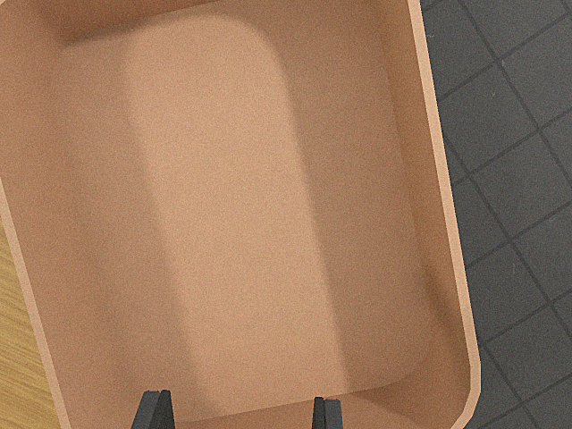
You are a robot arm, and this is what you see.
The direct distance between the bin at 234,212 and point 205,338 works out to 0.070 meters.
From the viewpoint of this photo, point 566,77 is 0.225 meters away.
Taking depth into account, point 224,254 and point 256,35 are 0.111 meters apart.
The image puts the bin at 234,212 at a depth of 0.235 meters.
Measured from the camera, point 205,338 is 0.243 meters away.
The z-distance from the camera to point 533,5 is 0.222 meters.
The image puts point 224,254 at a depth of 0.237 meters.
